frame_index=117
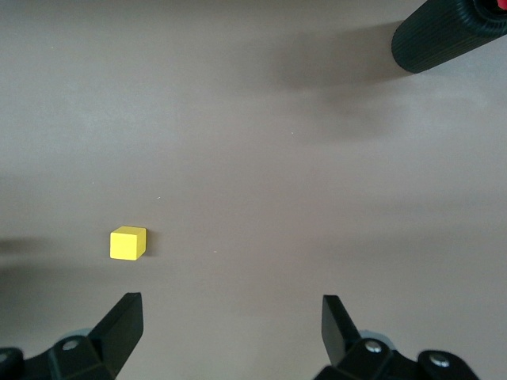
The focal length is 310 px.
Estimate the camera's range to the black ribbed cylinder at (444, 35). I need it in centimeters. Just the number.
39.7
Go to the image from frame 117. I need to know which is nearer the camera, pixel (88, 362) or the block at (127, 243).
pixel (88, 362)
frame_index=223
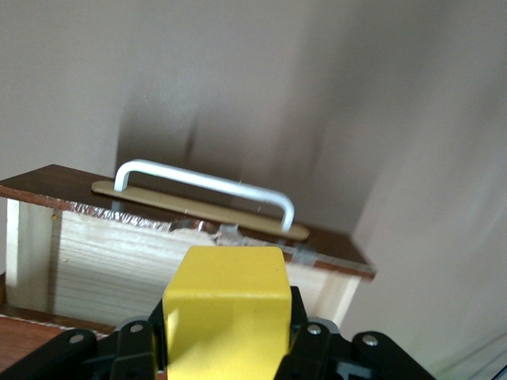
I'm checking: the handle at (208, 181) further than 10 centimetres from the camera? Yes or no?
yes
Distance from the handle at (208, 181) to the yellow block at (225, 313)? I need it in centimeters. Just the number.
16.8
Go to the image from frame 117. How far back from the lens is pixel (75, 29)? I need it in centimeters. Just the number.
55.1
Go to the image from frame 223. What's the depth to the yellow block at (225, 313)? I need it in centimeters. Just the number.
11.9
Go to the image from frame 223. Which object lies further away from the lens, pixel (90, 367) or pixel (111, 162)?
pixel (111, 162)
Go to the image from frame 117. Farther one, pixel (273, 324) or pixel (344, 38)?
pixel (273, 324)
